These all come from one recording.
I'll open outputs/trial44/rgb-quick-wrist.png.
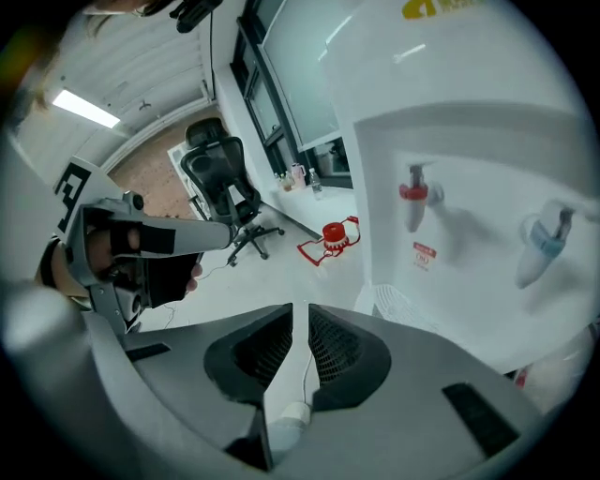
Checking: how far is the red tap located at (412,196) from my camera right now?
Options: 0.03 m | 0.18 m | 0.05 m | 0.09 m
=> 0.09 m
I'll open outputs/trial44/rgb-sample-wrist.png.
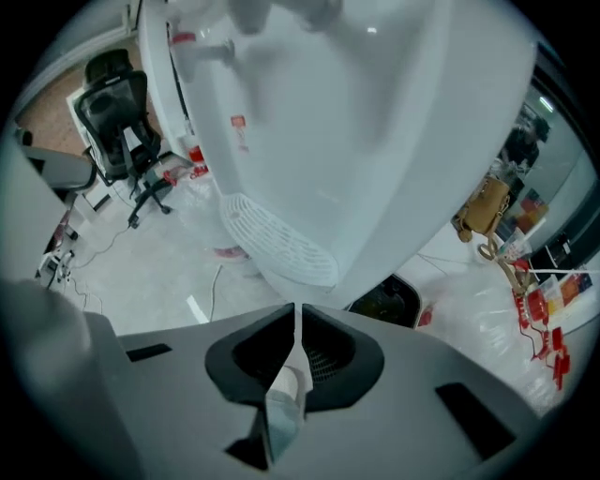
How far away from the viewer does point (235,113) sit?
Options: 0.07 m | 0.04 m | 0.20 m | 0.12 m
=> 0.12 m
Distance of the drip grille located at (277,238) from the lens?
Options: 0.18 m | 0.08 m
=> 0.18 m
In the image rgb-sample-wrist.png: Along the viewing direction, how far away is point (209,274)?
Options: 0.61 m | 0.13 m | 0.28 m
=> 0.61 m
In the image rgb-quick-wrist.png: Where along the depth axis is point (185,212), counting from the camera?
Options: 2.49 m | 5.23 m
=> 2.49 m
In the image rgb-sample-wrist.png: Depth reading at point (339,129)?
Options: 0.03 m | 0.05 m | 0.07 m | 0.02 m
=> 0.07 m
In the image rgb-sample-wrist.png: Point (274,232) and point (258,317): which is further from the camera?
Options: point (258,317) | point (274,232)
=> point (274,232)
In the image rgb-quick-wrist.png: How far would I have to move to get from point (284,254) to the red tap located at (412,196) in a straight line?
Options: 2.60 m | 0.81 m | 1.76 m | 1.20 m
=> 1.20 m
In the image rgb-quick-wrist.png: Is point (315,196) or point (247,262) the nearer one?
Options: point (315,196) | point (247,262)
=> point (315,196)
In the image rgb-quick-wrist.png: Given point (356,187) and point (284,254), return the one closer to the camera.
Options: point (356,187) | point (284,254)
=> point (356,187)
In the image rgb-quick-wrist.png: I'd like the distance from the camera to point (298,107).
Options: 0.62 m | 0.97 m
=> 0.97 m
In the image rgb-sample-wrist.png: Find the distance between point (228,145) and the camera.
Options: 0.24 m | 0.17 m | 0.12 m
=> 0.17 m
